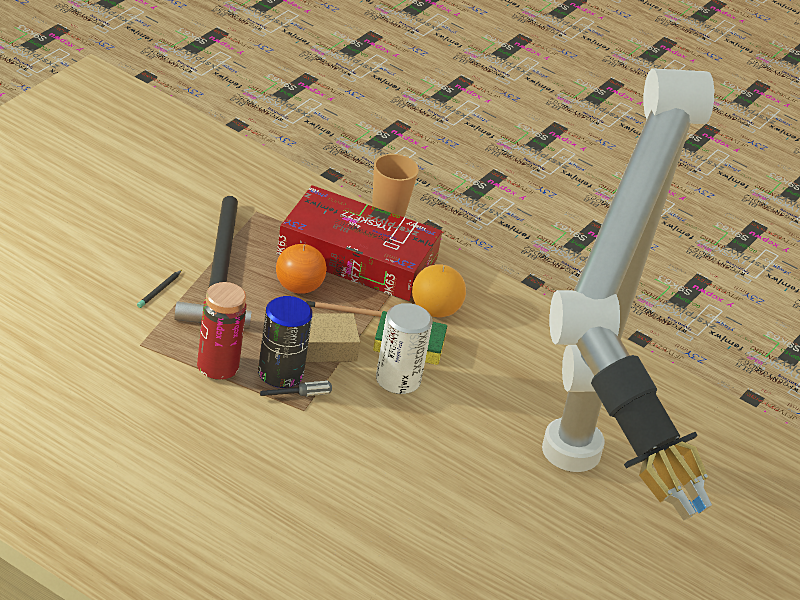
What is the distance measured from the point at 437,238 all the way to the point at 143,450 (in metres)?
0.624

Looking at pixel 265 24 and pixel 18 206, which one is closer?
pixel 18 206

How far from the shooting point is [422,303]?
130.32 inches

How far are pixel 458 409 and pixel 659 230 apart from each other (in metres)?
1.616

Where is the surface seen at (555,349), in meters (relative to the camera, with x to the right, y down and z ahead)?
(0.232, 0.074, 3.325)

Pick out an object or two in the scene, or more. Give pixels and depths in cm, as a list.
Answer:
- screwdriver (303,389): 314.9 cm
- can (403,348): 313.9 cm

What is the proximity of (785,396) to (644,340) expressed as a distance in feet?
0.975

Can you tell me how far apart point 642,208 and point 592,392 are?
18.08 inches

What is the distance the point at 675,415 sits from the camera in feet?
10.650

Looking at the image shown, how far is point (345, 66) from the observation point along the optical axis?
5.029m

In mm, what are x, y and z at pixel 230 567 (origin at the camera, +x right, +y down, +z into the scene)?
(-220, 347, 2888)

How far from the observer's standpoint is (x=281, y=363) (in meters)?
3.136

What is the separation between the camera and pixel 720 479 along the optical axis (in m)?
3.152

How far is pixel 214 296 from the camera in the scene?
3.089 meters

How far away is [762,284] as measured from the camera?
4.610 metres

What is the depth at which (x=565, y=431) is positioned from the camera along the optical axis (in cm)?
310.4

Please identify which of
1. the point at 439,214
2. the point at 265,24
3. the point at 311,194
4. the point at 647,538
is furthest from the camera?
the point at 265,24

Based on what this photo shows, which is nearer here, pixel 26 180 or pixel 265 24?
pixel 26 180
